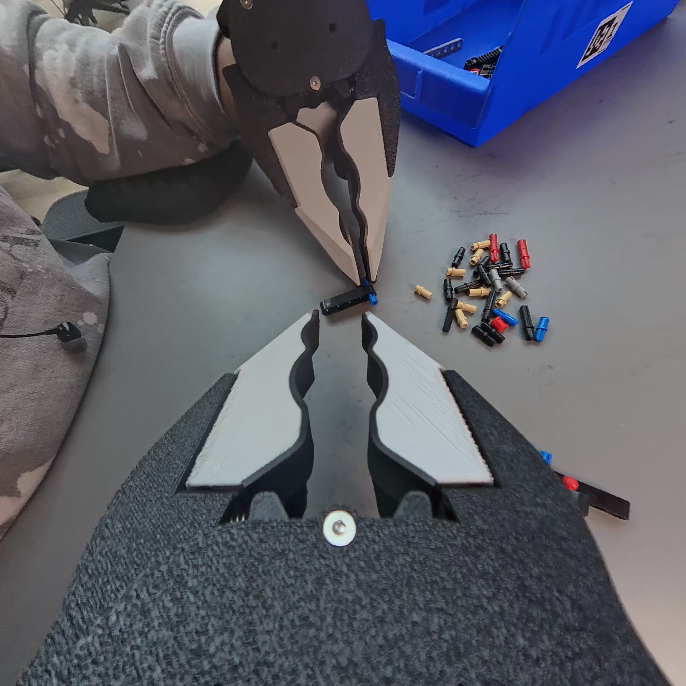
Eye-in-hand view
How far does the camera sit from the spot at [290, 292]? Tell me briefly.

Somewhere near 219 millimetres.

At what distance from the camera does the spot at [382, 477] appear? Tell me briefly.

I'd estimate 75 millimetres.

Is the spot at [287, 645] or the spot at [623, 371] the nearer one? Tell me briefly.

The spot at [287, 645] is closest.

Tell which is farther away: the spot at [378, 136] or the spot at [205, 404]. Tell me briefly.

Probably the spot at [378, 136].

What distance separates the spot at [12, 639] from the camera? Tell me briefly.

Around 152 millimetres.

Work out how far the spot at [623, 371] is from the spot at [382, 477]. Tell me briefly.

Approximately 172 millimetres.

